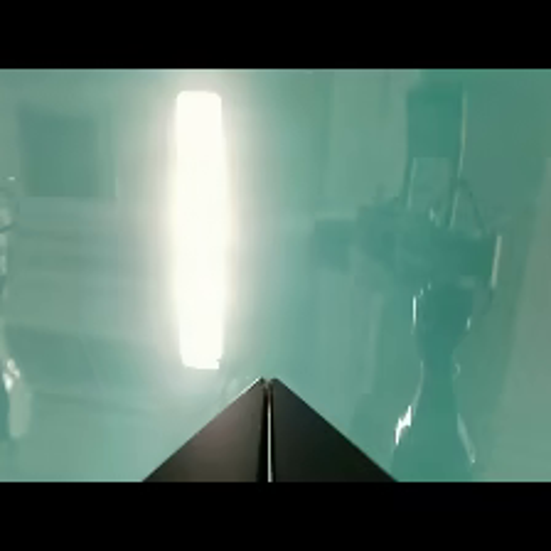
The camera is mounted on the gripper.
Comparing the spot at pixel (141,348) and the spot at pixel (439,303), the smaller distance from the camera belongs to the spot at pixel (439,303).
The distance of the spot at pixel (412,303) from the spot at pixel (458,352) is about 3.3 centimeters.
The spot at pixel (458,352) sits 26.8 centimeters from the camera.
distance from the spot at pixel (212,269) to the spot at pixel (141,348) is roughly 6.2 centimeters
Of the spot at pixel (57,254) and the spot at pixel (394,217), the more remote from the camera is the spot at pixel (57,254).
